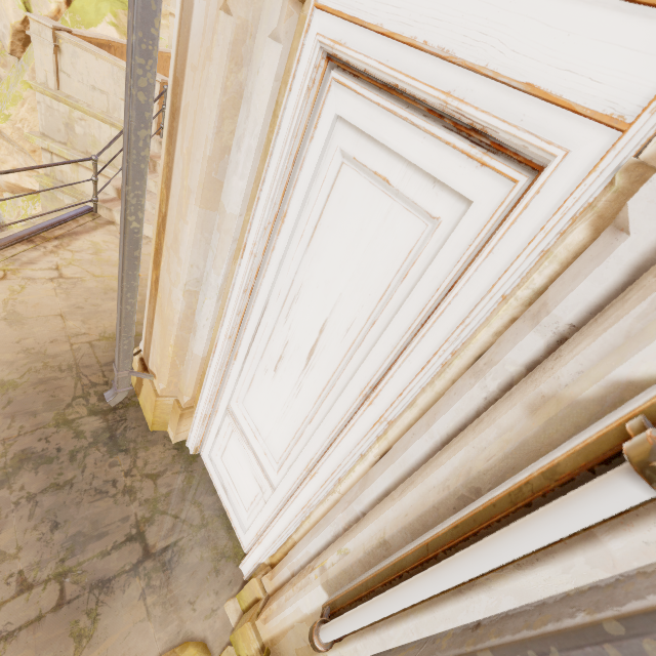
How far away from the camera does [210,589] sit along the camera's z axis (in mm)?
2814

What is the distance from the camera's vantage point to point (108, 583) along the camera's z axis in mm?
2594

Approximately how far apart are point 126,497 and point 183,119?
321 cm

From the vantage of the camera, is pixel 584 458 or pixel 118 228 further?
pixel 118 228

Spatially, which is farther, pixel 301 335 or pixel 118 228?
pixel 118 228

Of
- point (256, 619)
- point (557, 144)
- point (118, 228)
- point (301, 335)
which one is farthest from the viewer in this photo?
point (118, 228)

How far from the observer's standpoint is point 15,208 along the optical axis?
50.7 feet

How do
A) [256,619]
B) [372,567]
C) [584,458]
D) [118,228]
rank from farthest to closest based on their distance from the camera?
1. [118,228]
2. [256,619]
3. [372,567]
4. [584,458]

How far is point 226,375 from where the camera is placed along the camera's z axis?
2877 mm

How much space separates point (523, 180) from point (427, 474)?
1.03 metres

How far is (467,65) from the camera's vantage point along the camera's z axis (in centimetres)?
104

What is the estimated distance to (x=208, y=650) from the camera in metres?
2.54

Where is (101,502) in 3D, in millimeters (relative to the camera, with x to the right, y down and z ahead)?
(-2036, 1575, 2955)

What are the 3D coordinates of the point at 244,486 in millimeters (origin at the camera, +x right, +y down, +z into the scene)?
(-774, 1466, 3037)

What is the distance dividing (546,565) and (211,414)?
291 cm

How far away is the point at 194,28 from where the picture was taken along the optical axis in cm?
179

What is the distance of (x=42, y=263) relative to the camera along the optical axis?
4.70m

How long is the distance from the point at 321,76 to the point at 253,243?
3.11 feet

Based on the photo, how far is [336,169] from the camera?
1.69m

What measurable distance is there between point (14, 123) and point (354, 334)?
17.4 meters

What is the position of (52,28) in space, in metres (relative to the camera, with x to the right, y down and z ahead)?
(-5.17, -5.63, 6.16)

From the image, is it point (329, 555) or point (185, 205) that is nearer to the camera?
point (329, 555)

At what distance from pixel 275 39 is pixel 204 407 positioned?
2.77 m
